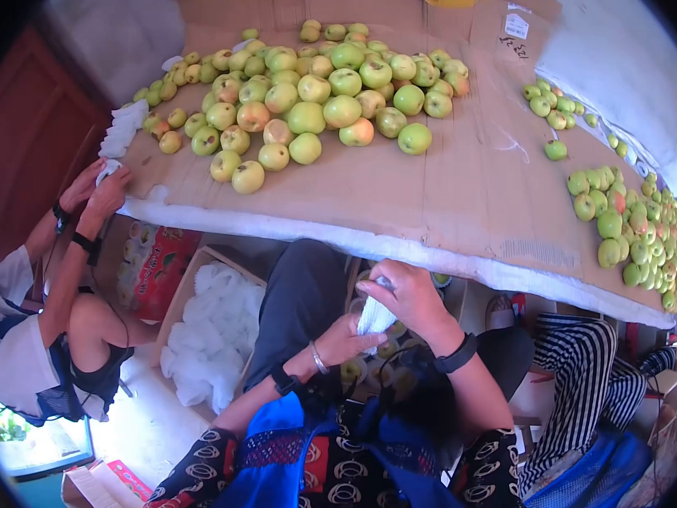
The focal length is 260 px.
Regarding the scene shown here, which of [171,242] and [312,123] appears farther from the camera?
[171,242]

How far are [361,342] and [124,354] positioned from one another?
697 mm

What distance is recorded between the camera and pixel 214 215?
455 millimetres

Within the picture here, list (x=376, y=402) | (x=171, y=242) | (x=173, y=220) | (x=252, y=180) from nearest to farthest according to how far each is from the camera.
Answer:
(x=376, y=402) → (x=252, y=180) → (x=173, y=220) → (x=171, y=242)

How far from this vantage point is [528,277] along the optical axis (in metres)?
0.394

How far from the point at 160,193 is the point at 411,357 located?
0.604 m

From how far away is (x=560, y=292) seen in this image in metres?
0.385

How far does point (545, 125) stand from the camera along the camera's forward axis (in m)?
0.511

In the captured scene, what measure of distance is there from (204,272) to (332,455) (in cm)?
54.8

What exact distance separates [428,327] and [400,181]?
0.900 feet

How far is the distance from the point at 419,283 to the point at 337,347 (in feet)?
0.469

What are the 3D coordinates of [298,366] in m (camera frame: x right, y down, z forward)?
(-0.056, 0.156, 0.337)

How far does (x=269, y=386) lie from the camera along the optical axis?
0.325 m

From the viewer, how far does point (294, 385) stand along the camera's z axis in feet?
1.056

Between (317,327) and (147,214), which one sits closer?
(317,327)

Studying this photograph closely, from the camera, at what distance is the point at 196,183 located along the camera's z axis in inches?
18.76

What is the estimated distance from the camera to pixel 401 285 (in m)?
0.295

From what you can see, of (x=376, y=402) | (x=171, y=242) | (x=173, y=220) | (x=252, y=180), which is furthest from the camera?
(x=171, y=242)

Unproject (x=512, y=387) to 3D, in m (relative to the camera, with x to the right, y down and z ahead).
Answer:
(0.339, 0.257, 0.370)

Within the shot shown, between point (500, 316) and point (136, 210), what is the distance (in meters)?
1.112

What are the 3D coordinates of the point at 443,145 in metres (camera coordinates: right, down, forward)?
(0.219, -0.229, 0.482)

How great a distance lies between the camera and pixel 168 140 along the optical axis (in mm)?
483
